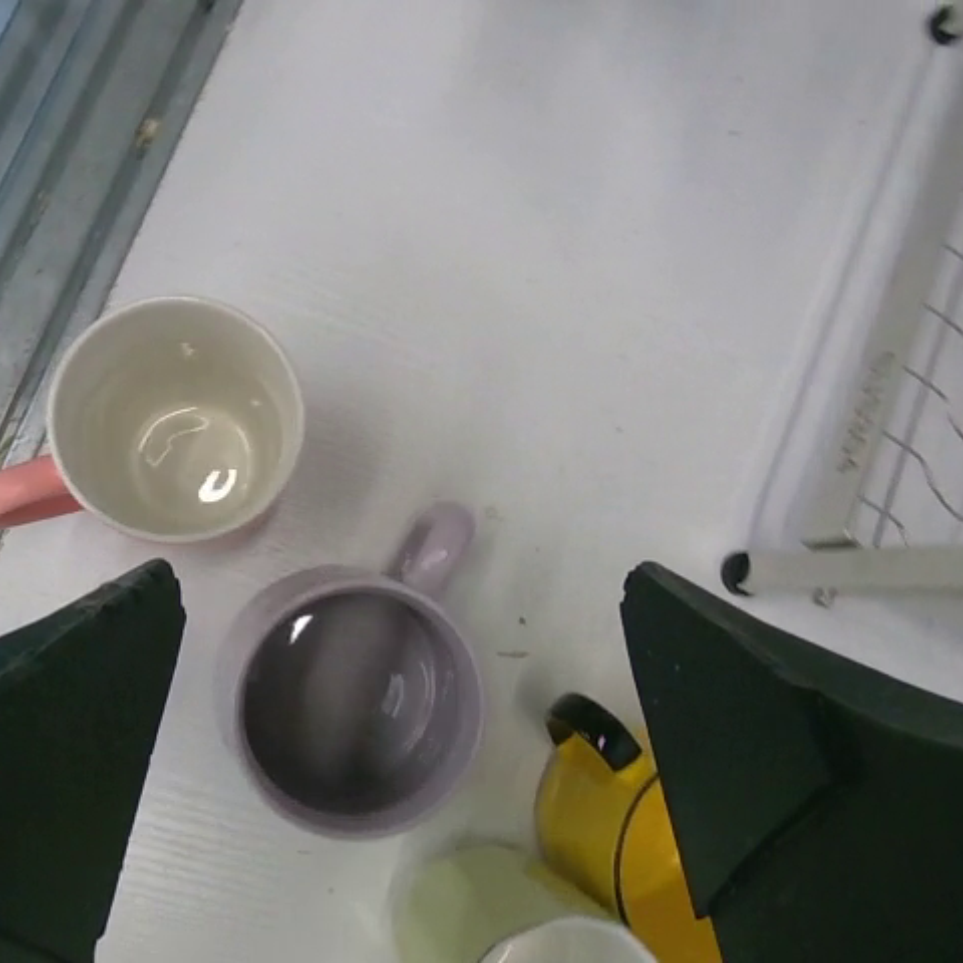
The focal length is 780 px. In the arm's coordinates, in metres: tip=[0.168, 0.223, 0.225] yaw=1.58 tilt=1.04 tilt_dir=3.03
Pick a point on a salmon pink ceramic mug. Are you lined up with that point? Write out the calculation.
Salmon pink ceramic mug: at (177, 410)
Where the gripper would land, going straight down: (328, 587)
Gap right in the image: about -0.060 m
Gap up in the image: about 0.079 m
Image right, in the arm's axes = (cos(yaw), sin(yaw)) = (cos(1.58), sin(1.58)) = (-0.009, 1.000)
Image up, in the arm's axes = (-sin(yaw), cos(yaw)) = (-1.000, -0.009)
Move = gap right * image right + gap up * image up = -0.060 * (-0.009, 1.000) + 0.079 * (-1.000, -0.009) = (-0.078, -0.061) m
New position = tip + move = (0.168, 0.223) + (-0.078, -0.061) = (0.090, 0.162) m
Length of the move = sqrt((-0.078)^2 + (-0.061)^2) = 0.099 m
Lined up (within 0.02 m)? 0.099 >= 0.02, so no
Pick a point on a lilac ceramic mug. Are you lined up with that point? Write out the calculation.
Lilac ceramic mug: at (352, 693)
Where the gripper would land, going straight down: (328, 587)
Gap right in the image: about 0.021 m
Gap up in the image: about -0.045 m
Image right, in the arm's axes = (cos(yaw), sin(yaw)) = (cos(1.58), sin(1.58)) = (-0.009, 1.000)
Image up, in the arm's axes = (-sin(yaw), cos(yaw)) = (-1.000, -0.009)
Move = gap right * image right + gap up * image up = 0.021 * (-0.009, 1.000) + (-0.045) * (-1.000, -0.009) = (0.045, 0.021) m
New position = tip + move = (0.168, 0.223) + (0.045, 0.021) = (0.213, 0.244) m
Length of the move = sqrt(0.045^2 + 0.021^2) = 0.050 m
Lined up (within 0.02 m)? 0.050 >= 0.02, so no
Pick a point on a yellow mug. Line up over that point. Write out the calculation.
Yellow mug: at (604, 833)
Where the gripper would land, going straight down: (328, 587)
Gap right in the image: about 0.106 m
Gap up in the image: about -0.090 m
Image right, in the arm's axes = (cos(yaw), sin(yaw)) = (cos(1.58), sin(1.58)) = (-0.009, 1.000)
Image up, in the arm's axes = (-sin(yaw), cos(yaw)) = (-1.000, -0.009)
Move = gap right * image right + gap up * image up = 0.106 * (-0.009, 1.000) + (-0.090) * (-1.000, -0.009) = (0.089, 0.107) m
New position = tip + move = (0.168, 0.223) + (0.089, 0.107) = (0.257, 0.330) m
Length of the move = sqrt(0.089^2 + 0.107^2) = 0.139 m
Lined up before moving (within 0.02 m)? 0.139 >= 0.02, so no
